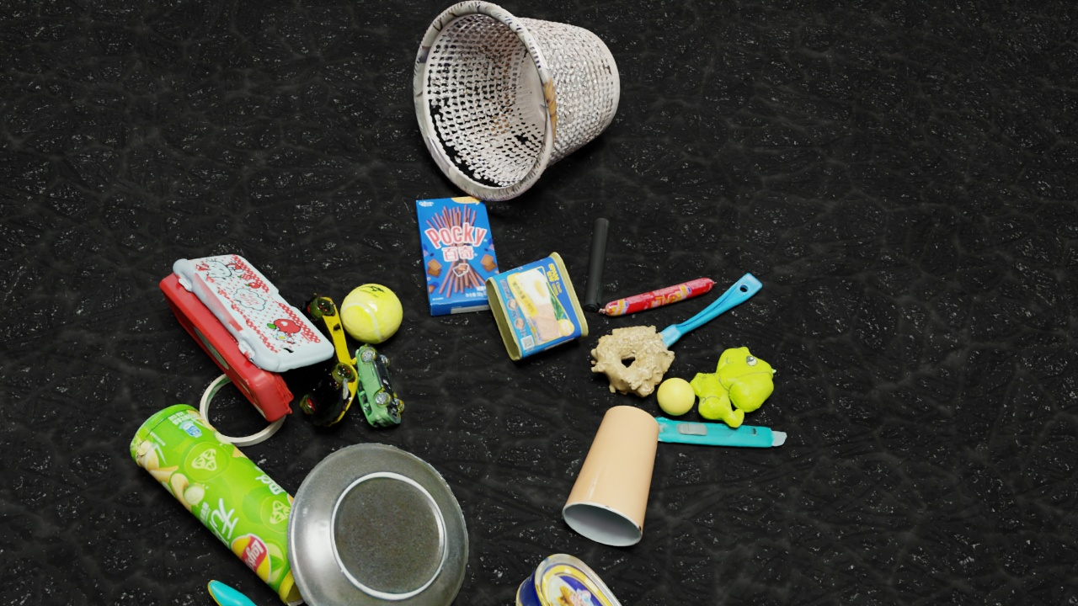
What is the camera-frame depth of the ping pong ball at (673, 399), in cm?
83.6
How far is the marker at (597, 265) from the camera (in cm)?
93.8
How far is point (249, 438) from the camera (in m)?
0.790
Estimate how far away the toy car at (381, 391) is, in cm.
80.7
